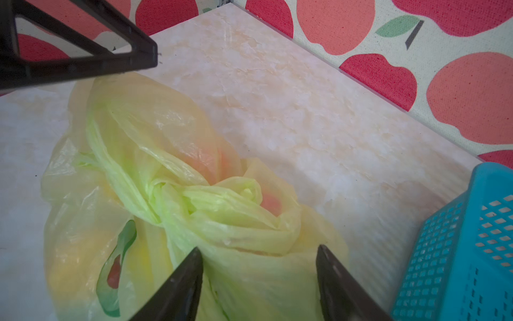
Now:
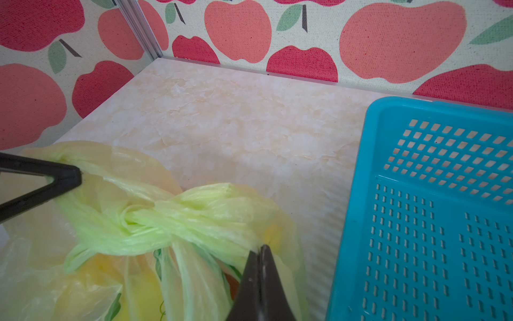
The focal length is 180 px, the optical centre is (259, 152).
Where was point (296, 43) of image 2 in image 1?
[389, 55]
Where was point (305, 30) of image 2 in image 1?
[407, 46]
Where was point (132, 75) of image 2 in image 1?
[197, 10]
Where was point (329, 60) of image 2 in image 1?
[412, 86]
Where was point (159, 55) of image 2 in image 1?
[230, 0]
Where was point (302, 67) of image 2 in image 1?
[380, 81]
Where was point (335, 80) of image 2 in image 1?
[406, 109]
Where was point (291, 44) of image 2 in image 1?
[383, 54]
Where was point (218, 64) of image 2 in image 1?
[290, 38]
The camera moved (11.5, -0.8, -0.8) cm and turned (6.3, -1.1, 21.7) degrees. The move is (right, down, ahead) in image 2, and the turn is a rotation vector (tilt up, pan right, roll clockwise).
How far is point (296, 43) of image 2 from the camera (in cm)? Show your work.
In image 1: (389, 55)
Lens distortion: small, but non-square pixels can throw off triangulation
Depth ≈ 40.8 cm
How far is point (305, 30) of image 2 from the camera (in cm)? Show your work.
In image 1: (407, 46)
Lens distortion: small, but non-square pixels can throw off triangulation
Depth ≈ 38.1 cm
